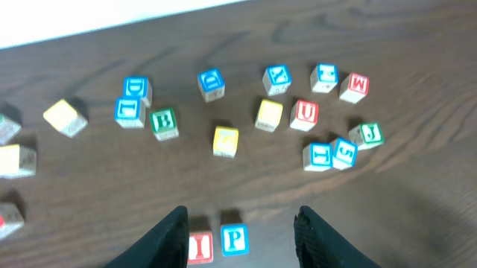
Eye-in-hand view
If the yellow-edged cube at column 68, row 122 and the blue cube at column 234, row 233 were swept rightward together in the camera's view, which of the yellow-edged cube at column 68, row 122 or the blue cube at column 234, row 233 would be at the back, liable to be bumped from behind? The yellow-edged cube.
A scan reads the image's pixels row by row starting from the top. Which does it reach first, the yellow-edged cube at column 68, row 122 or the blue cube at column 234, row 233? The yellow-edged cube.
If the gripper moves right in the camera's view, relative to the green block at column 162, row 116 is it heading away from it or toward it? Away from it.
If the blue cube at column 234, row 233 were pushed straight toward the yellow-edged cube at column 68, row 122, which way would it move from the camera's view, left or right? Left.
Sweeping upward from the bottom border of the picture, would the green block at column 162, row 116 be reached before the blue cube at column 234, row 233? No.
